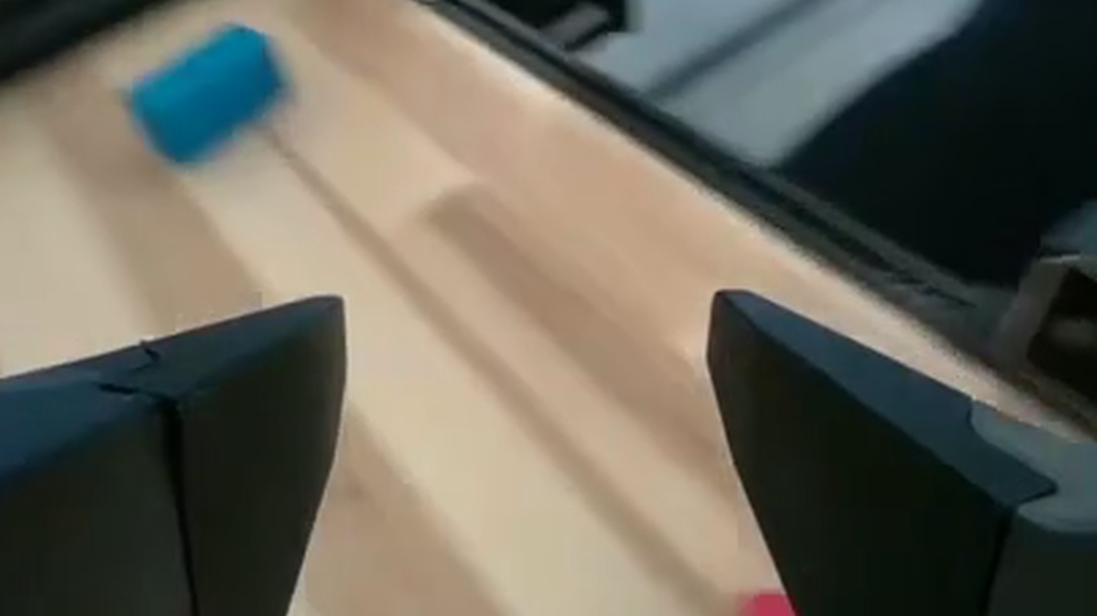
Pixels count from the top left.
**How wide do my fingers need to spread to hold the blue block at x=214, y=90, in cm? Return JSON.**
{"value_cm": 3.8}

**please estimate depth for the blue block at x=214, y=90
Give it in cm. Return JSON.**
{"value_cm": 36.8}

**What would the blue block at x=214, y=90 measure tip to tip, in cm? Return JSON.**
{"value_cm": 6.2}

